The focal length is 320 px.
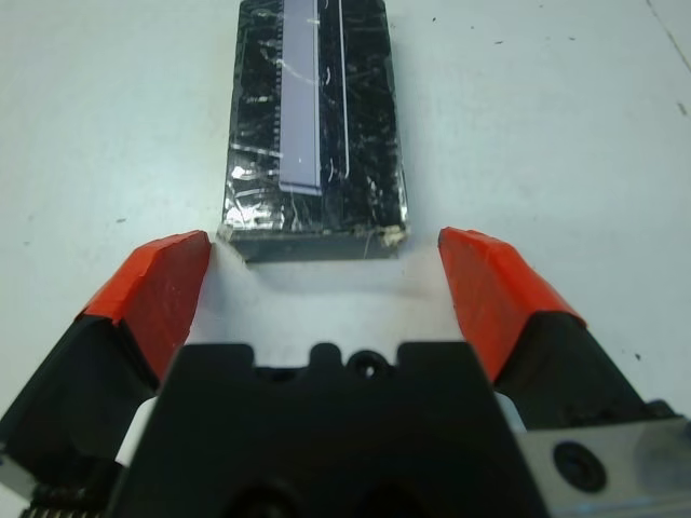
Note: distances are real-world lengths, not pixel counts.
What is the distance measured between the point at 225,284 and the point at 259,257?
18 mm

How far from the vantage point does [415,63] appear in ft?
0.527

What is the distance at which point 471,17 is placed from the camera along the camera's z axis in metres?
0.170

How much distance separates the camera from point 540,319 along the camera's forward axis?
7.3cm

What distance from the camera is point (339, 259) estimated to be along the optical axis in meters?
0.129

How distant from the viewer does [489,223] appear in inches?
5.31

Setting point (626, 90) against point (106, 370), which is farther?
point (626, 90)

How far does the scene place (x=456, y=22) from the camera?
16.9 cm

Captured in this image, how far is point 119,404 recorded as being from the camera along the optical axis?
0.079m

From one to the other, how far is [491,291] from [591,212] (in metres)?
0.087

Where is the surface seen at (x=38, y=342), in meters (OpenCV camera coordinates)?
(-0.111, 0.027, 0.123)

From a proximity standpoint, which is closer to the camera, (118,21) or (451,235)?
(451,235)

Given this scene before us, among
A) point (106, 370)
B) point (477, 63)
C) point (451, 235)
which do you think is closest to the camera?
point (106, 370)

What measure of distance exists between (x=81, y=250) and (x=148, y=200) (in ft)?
0.110

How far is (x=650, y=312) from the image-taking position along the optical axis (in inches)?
4.87

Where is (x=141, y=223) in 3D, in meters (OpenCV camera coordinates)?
(-0.078, -0.020, 0.136)

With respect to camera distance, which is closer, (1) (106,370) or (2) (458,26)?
(1) (106,370)

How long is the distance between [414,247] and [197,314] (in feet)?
0.294

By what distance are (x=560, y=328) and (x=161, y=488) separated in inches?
3.10

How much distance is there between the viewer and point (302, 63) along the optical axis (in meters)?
0.131

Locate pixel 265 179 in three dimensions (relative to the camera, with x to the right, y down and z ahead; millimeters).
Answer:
(-22, -33, 116)

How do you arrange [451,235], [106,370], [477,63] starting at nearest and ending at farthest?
1. [106,370]
2. [451,235]
3. [477,63]

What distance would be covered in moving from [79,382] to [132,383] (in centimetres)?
1.7
